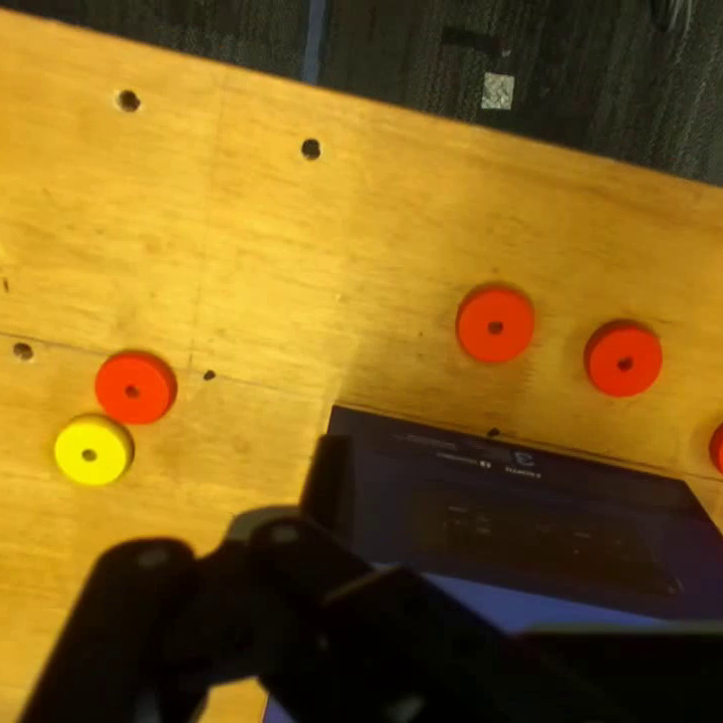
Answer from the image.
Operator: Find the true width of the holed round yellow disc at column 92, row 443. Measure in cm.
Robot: 3.5 cm wide.
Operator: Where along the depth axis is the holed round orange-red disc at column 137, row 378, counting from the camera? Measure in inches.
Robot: About 13.8 in.
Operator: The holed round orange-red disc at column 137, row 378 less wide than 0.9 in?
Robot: No.
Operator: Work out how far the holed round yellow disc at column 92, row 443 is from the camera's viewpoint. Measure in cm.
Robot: Close to 36.3 cm.
